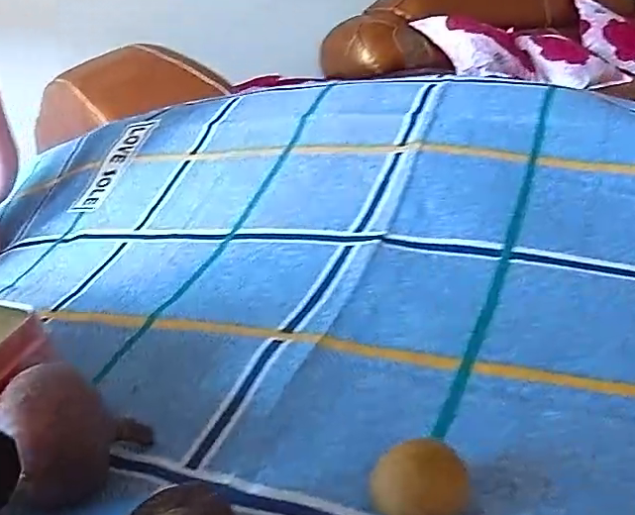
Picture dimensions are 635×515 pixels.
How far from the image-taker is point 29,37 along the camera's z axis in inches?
79.80

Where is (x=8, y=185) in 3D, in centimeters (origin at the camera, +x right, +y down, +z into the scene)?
(-23.1, -6.7, 41.7)

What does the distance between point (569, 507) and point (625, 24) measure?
10.423 ft

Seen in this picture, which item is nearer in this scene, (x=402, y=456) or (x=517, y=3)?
(x=402, y=456)

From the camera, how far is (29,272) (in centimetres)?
39.1

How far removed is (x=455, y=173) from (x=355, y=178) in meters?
0.06

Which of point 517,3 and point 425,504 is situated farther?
point 517,3

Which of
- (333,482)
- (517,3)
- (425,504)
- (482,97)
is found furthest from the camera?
(517,3)

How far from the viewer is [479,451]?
0.18 m

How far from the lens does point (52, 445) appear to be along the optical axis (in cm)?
17.5

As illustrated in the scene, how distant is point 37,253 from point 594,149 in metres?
0.37

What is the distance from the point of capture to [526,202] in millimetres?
301

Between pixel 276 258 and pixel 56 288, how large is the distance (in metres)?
0.15

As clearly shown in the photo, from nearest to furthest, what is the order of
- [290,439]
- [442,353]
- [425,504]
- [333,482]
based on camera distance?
[425,504] < [333,482] < [290,439] < [442,353]

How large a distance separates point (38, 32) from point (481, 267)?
90.15 inches

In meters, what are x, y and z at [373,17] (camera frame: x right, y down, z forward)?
(0.199, -1.037, 2.453)

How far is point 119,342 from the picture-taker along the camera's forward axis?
0.28 meters

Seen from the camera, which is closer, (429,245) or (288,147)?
(429,245)

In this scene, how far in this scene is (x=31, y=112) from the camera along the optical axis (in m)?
2.12

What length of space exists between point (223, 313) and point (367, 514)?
14.0cm

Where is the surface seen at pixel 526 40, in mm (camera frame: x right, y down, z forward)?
(818, -959, 2355)

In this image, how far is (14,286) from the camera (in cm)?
37.6

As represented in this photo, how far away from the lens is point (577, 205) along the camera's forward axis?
0.961 feet
